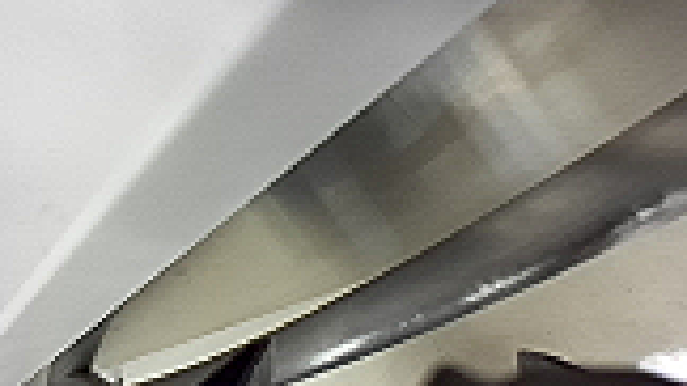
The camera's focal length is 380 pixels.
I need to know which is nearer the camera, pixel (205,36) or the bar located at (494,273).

Pixel (205,36).

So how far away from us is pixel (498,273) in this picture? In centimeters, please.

20.5cm.

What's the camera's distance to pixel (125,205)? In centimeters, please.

12.3cm.

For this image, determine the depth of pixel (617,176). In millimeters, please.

190mm.

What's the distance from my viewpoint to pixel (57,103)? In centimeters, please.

9.9cm.

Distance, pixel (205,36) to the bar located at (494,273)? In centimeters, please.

18.2cm.

